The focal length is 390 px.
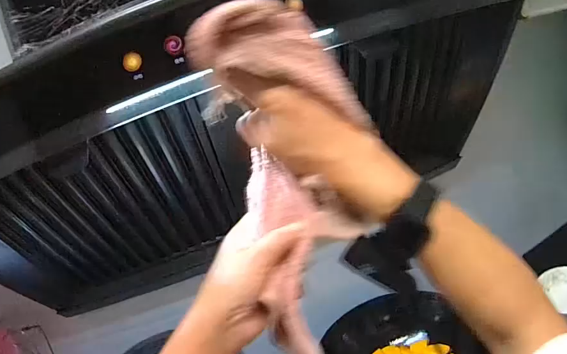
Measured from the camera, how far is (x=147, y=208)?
573mm

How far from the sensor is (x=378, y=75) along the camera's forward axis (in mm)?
537

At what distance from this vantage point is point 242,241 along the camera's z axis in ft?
0.974

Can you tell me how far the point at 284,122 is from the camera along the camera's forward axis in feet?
1.017

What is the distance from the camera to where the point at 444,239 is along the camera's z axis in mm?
270

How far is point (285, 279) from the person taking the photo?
27.9cm

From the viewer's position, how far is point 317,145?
311 mm

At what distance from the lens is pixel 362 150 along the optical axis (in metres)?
0.312

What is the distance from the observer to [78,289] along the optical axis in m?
0.657

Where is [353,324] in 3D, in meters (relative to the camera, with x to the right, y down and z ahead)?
(0.146, 0.292, 0.740)
